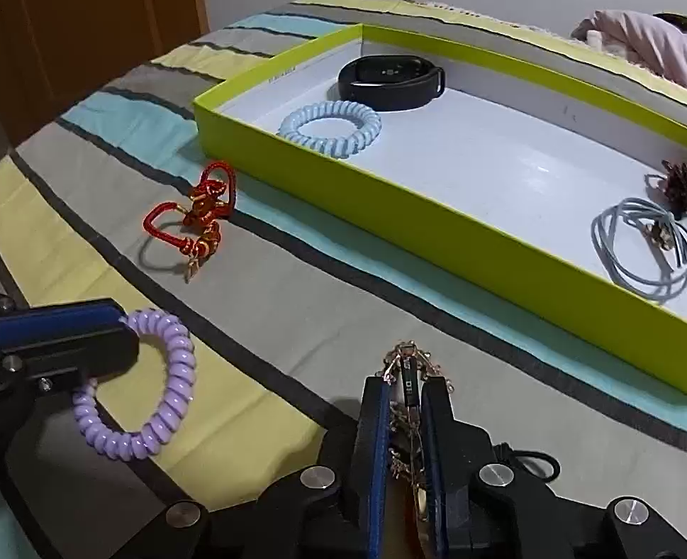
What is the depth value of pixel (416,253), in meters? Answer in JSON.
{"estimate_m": 0.170}
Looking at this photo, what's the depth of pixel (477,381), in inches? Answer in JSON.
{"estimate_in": 5.4}
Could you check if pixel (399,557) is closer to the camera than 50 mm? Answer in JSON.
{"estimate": false}
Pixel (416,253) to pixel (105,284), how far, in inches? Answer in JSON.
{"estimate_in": 5.4}
